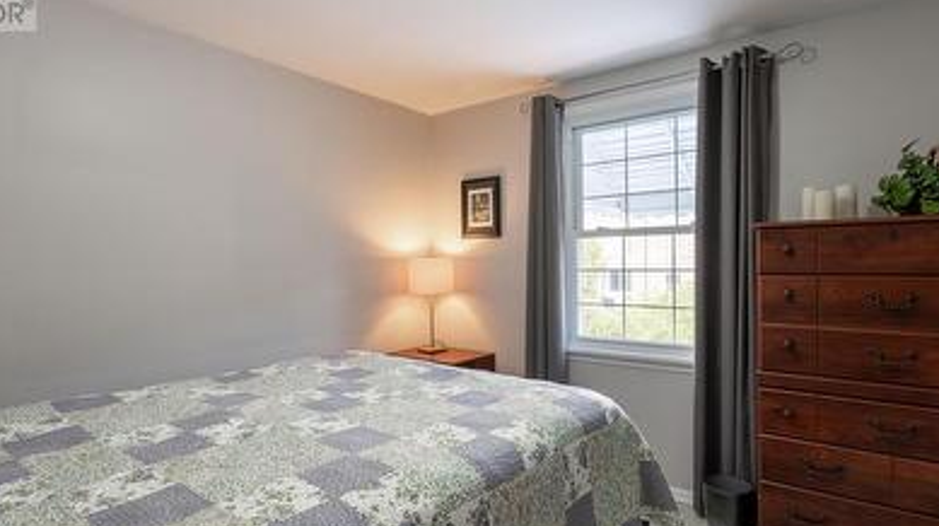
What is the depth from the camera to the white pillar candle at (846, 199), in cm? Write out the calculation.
Opposite edges: (846, 183), (846, 219)
Actual span across the line of sight ≈ 14.8 cm
Apparent span = 219 - 183 = 36 px
Focal length ≈ 550 px
Depth = focal length * actual span / apparent span = 550 * 14.8 / 36 = 226.1 cm
